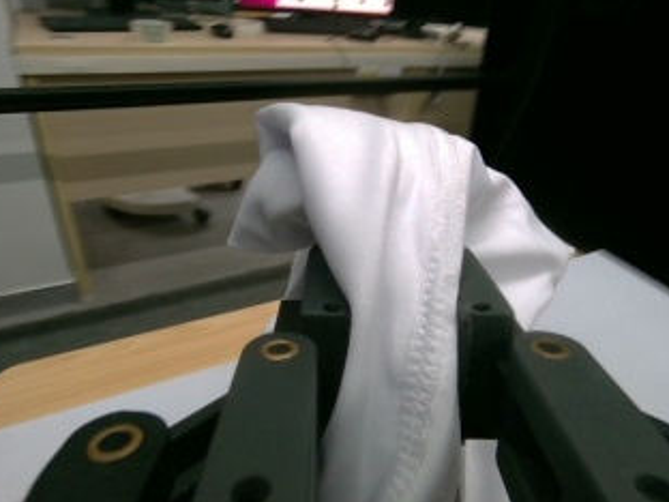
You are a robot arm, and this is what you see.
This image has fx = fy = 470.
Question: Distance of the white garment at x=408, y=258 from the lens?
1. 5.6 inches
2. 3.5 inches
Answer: 2.

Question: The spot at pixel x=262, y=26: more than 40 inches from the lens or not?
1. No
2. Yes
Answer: 2.

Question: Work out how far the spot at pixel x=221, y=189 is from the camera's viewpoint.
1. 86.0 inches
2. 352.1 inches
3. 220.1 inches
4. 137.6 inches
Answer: 1.

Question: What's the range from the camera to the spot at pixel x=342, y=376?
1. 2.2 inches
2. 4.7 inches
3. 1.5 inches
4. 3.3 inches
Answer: 4.

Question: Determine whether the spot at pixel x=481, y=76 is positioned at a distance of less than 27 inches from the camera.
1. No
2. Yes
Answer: 1.

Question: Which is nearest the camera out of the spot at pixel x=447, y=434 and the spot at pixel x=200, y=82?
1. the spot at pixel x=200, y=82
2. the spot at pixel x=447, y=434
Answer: 2.

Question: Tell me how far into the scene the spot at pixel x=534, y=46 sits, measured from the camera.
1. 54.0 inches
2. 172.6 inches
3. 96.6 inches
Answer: 1.

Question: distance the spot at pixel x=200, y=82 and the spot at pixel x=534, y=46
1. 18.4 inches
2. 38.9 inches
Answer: 2.

